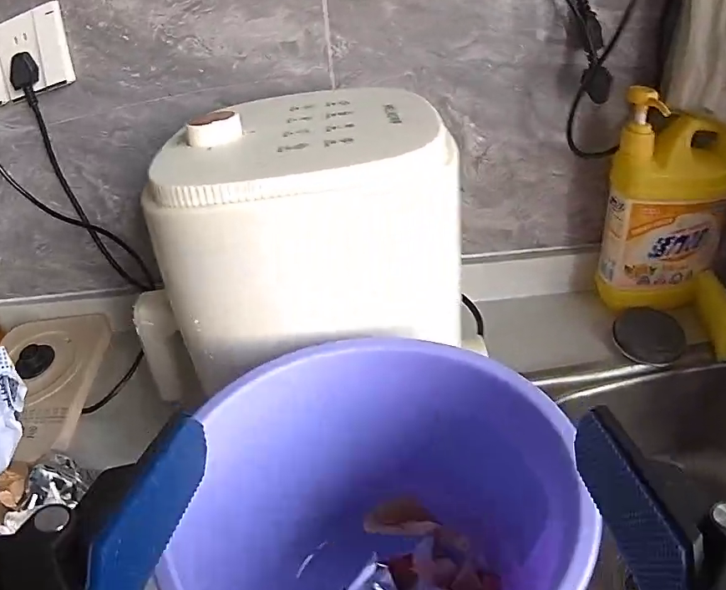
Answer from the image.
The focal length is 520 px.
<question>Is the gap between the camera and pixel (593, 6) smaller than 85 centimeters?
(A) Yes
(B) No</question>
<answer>A</answer>
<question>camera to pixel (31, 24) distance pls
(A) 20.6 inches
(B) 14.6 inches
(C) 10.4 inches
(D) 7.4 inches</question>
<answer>B</answer>
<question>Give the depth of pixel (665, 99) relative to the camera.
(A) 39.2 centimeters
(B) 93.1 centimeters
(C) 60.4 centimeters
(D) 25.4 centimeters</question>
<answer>A</answer>
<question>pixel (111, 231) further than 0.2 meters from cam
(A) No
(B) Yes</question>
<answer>B</answer>
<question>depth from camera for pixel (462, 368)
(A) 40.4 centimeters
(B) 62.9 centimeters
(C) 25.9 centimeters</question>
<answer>C</answer>
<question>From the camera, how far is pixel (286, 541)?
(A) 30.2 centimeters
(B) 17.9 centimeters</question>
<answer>A</answer>
